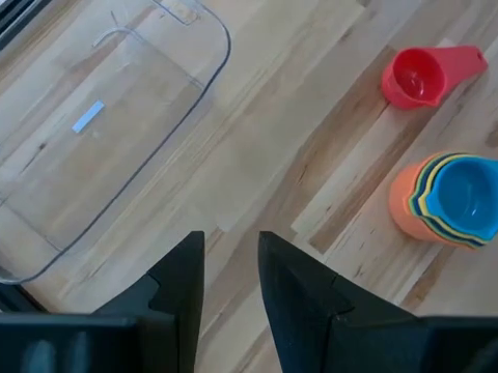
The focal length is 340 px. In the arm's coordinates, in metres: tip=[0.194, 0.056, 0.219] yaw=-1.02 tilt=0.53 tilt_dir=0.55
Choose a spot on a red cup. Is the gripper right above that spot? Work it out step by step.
Red cup: at (424, 73)
Going straight down, the gripper lands at: (214, 250)
Gap right in the picture ≈ 0.223 m
Gap up in the picture ≈ 0.185 m
Picture right, in the arm's axes = (cos(yaw), sin(yaw)) = (cos(-1.02), sin(-1.02)) = (0.523, -0.852)
Picture up, in the arm's axes = (-sin(yaw), cos(yaw)) = (0.852, 0.523)
Move = gap right × picture right + gap up × picture up = 0.223 × (0.523, -0.852) + 0.185 × (0.852, 0.523) = (0.274, -0.093) m
New position = tip + move = (0.194, 0.056) + (0.274, -0.093) = (0.468, -0.037) m
Length of the move = √(0.274² + (-0.093)²) = 0.289 m
Lined up (within 0.02 m)? 0.289 ≥ 0.02, so no
